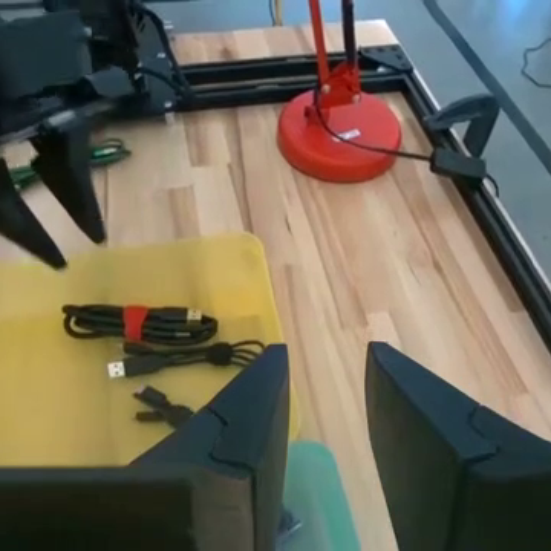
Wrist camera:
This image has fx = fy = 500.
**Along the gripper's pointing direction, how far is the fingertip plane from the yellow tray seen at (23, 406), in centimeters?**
roughly 24.1 cm

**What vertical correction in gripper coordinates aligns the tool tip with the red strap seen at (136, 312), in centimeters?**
12.0 cm down

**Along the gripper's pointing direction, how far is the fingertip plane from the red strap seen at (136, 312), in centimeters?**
roughly 28.9 cm

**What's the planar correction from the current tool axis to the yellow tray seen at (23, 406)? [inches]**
8.7 in to the left and 7.1 in down

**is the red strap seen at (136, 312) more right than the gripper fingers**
no

